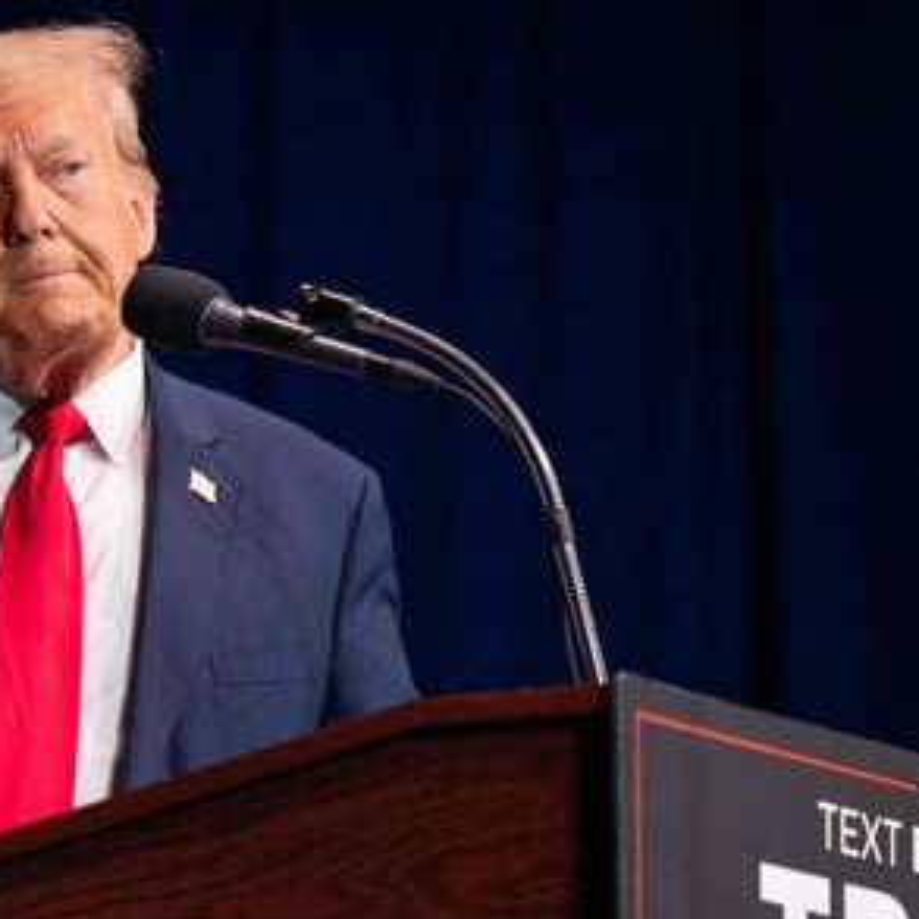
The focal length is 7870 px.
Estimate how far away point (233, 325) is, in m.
4.355
